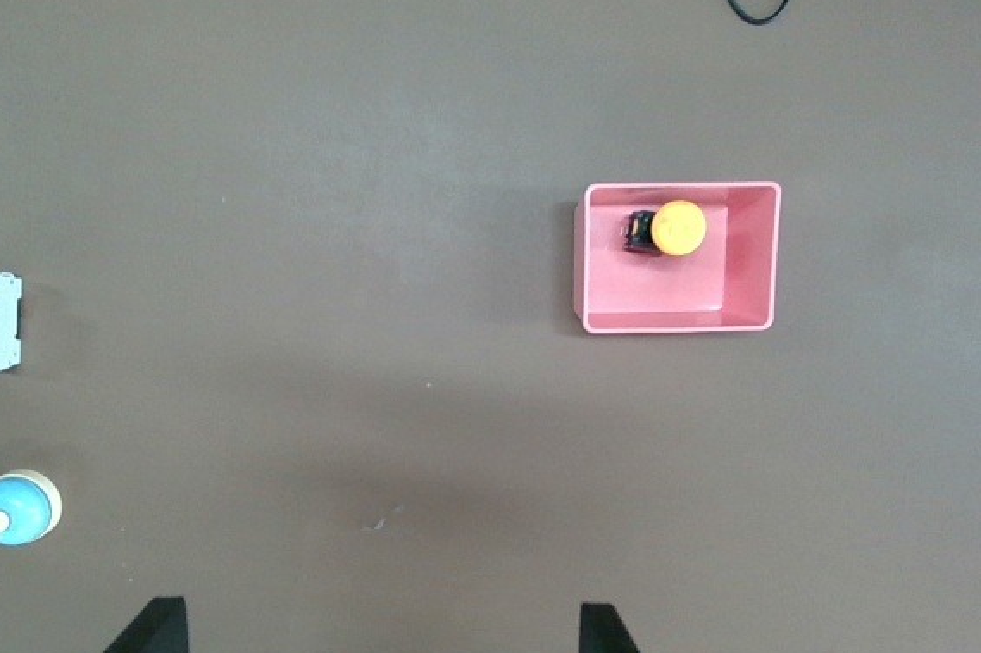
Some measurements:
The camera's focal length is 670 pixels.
Is the yellow button @ <680, 219> narrow enough to fit between gripper fingers opened all the way to 6 centimetres?
=> Yes.
i want the pink box @ <714, 288> where the yellow button @ <680, 219> is. how far left/right, up/down and forward/back in camera terms? (in cm)
=> 6.1 left, 3.8 up, 8.7 back
